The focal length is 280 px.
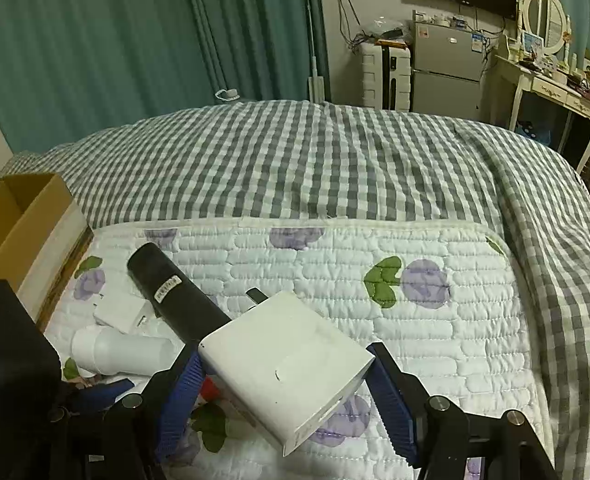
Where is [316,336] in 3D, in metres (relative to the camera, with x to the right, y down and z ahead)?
(0.008, 0.037, 0.107)

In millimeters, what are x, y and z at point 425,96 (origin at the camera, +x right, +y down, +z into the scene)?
(728, -825, 1341)

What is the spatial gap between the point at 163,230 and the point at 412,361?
26.3 centimetres

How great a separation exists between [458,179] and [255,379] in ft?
0.930

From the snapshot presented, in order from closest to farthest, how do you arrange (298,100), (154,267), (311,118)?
(154,267) < (311,118) < (298,100)

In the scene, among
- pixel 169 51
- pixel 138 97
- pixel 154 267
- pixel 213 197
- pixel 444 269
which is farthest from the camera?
pixel 169 51

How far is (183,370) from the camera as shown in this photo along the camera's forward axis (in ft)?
0.276

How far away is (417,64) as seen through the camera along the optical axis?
122.1 centimetres

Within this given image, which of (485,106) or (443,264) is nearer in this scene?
(443,264)

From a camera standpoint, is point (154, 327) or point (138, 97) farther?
point (138, 97)

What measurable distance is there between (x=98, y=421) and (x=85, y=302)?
24.6cm

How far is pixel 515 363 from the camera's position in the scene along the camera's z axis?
0.151m

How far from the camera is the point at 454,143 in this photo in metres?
0.314

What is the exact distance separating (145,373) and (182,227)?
5.84 inches

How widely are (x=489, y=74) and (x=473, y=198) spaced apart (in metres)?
1.803

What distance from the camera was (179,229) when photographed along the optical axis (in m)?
0.275

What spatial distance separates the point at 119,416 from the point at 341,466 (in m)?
0.138

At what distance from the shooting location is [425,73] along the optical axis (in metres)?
1.245

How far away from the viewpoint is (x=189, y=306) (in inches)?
8.56

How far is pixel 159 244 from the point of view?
27.3cm

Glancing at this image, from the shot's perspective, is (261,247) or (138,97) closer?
(261,247)

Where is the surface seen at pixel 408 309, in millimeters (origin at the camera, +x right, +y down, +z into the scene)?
(86, 51, 199)

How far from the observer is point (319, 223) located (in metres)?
0.253
